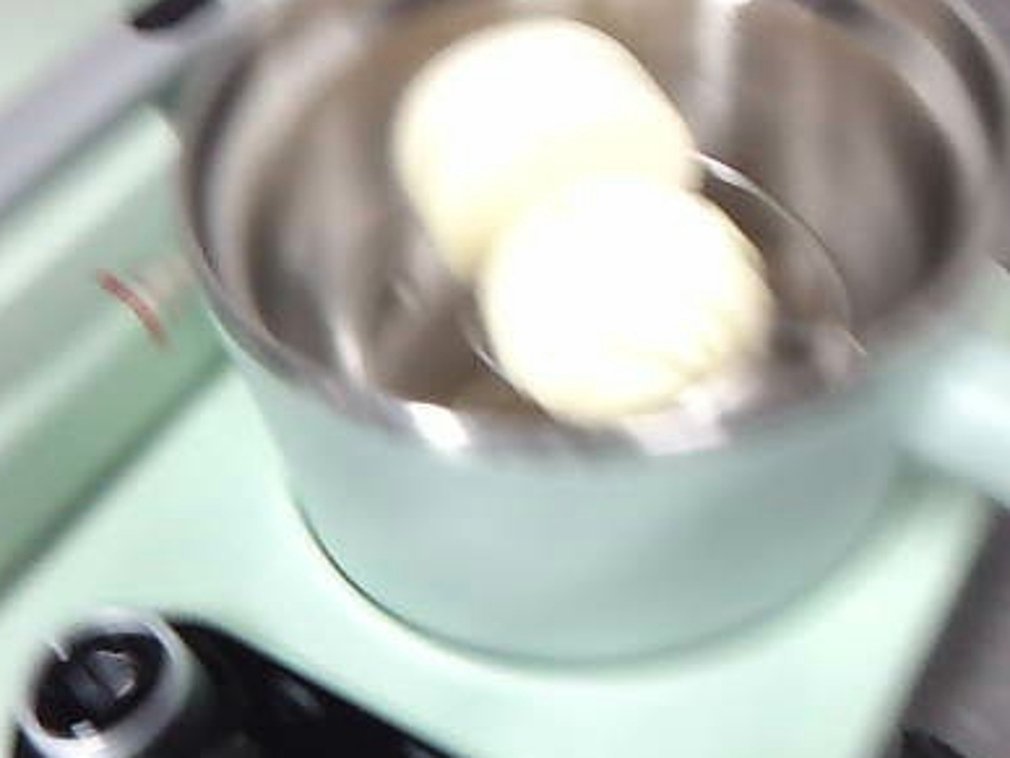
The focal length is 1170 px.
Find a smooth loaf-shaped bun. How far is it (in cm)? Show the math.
Position in the image: (521, 108)
Edge pixels: (402, 184), (652, 80)
Size in the image = √((652 − 402)² + (184 − 80)²) = 271 px
Real size ≈ 5.9 cm
Distance = focal length × real size / size in the image = 1170 × 5.9 / 271 = 25.5 cm
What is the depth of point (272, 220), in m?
0.24
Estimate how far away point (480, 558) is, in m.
0.22
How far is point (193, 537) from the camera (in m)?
0.27
